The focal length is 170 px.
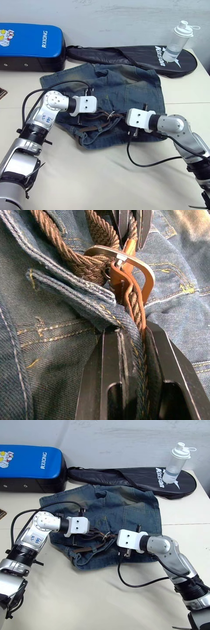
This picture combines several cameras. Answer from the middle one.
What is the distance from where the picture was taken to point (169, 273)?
0.169 metres

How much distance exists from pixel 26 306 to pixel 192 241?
0.737 feet

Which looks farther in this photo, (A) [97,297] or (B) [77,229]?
(B) [77,229]

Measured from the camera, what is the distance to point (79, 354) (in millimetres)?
102

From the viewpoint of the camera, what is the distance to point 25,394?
0.085m

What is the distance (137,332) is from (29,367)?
57mm

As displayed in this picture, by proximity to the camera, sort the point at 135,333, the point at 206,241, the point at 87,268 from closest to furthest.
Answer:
the point at 135,333
the point at 87,268
the point at 206,241

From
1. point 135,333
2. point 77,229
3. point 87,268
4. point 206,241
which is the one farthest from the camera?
point 206,241

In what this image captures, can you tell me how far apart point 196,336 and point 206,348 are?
0.043 ft

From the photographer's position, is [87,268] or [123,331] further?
[87,268]

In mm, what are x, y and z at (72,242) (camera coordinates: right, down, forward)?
(-25, -56, 135)

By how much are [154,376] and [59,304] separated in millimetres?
73

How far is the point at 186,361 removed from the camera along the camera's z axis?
62 millimetres

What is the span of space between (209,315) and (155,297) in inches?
2.97

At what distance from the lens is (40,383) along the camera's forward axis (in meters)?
0.089

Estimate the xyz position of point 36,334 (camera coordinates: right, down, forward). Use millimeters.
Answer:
(-37, 11, 98)

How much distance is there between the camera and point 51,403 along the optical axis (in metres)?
0.088

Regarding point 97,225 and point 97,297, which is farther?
point 97,225

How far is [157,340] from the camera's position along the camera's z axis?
68 mm

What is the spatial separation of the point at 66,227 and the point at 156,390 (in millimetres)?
129

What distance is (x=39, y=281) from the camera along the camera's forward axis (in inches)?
3.59

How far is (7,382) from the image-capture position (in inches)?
3.30

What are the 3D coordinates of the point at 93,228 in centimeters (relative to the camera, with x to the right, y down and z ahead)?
(-0.9, -6.5, 13.0)
